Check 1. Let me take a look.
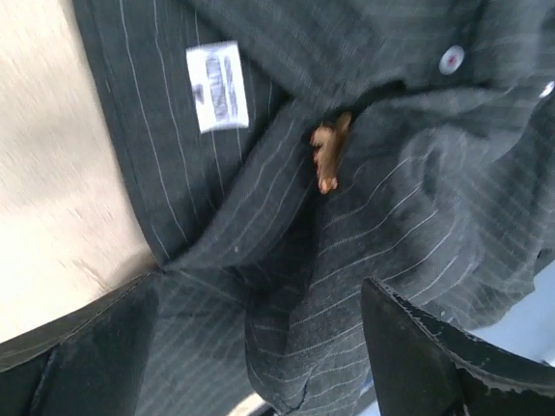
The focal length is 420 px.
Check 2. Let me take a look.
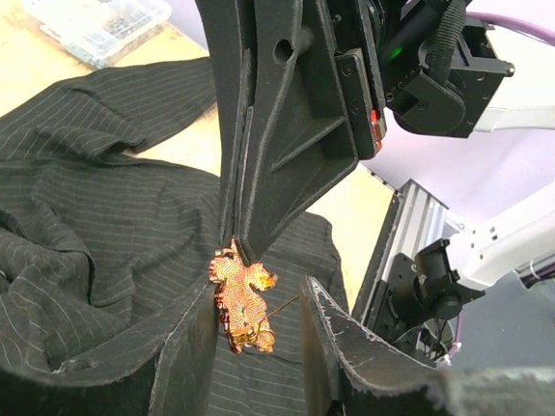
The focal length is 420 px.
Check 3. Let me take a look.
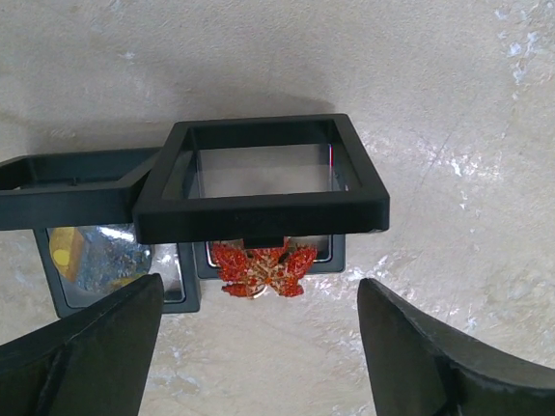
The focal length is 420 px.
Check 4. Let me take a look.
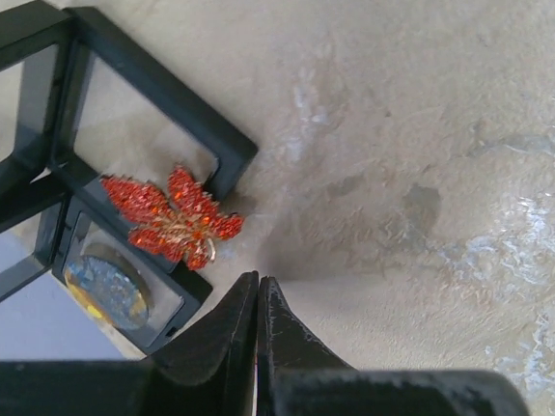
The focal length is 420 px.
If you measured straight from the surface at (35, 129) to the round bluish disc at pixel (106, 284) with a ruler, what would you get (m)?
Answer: ~0.072 m
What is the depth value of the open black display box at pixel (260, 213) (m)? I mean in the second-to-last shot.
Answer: Close to 0.109 m.
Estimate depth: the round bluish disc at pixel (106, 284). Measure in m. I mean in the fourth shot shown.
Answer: The depth is 0.185 m.
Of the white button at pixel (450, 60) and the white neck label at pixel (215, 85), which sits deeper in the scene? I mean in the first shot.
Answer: The white button, by depth.
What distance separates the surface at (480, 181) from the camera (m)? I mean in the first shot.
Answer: Depth: 0.331 m.
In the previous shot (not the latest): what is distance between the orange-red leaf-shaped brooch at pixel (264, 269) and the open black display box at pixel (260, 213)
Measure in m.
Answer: 0.085 m
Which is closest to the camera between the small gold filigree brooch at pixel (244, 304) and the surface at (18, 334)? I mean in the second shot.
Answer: I'd say the small gold filigree brooch at pixel (244, 304).
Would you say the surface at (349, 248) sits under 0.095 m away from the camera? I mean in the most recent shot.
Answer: no
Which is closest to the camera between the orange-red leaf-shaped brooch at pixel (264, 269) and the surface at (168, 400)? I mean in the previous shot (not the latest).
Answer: The orange-red leaf-shaped brooch at pixel (264, 269) sits closer.
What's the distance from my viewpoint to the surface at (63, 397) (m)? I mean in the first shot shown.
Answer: About 0.081 m from the camera.
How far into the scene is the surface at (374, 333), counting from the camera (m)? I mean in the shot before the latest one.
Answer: I'd estimate 0.120 m.
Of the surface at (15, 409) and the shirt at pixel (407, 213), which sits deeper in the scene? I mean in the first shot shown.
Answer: It would be the shirt at pixel (407, 213).
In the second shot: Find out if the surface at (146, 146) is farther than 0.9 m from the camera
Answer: no
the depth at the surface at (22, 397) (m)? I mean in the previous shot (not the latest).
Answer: Estimated at 0.066 m.
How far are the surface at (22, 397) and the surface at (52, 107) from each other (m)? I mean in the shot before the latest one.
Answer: approx 0.142 m
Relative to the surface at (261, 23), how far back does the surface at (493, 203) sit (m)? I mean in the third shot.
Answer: The surface at (493, 203) is farther by 0.030 m.
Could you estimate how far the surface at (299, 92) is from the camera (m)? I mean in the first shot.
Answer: Around 0.185 m.
